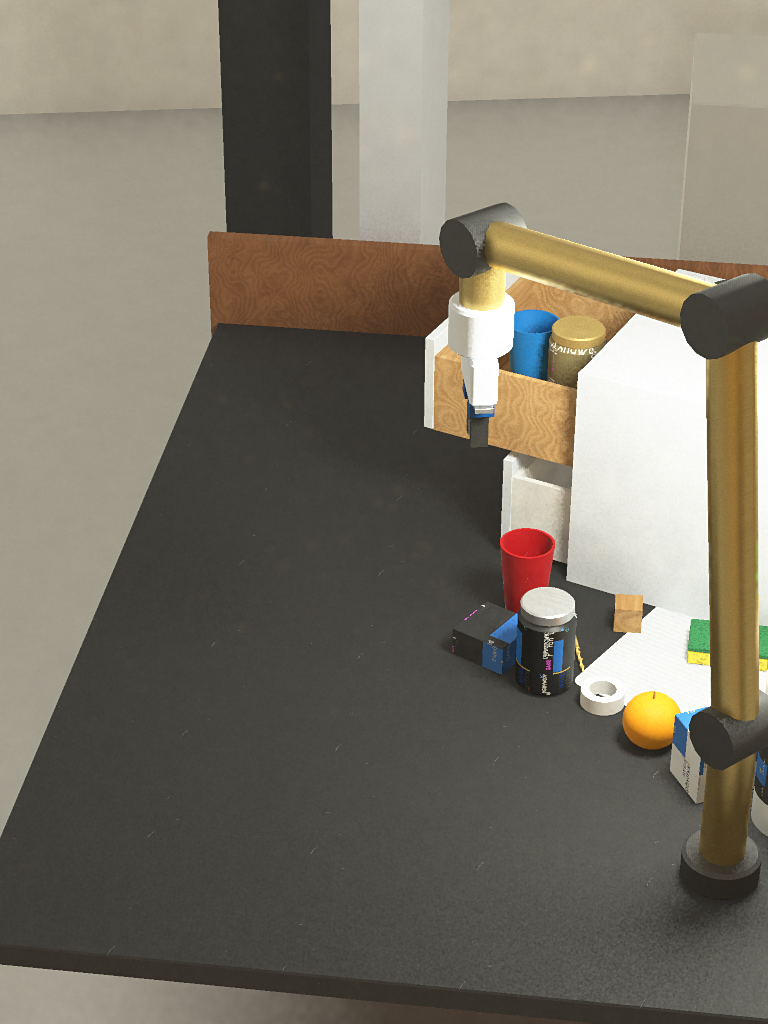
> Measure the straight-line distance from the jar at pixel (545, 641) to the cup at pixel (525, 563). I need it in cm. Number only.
15
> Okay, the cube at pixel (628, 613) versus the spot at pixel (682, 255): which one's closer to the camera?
cube at pixel (628, 613)
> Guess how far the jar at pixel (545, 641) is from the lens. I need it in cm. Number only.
259
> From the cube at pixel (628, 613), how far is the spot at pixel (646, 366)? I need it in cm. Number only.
30
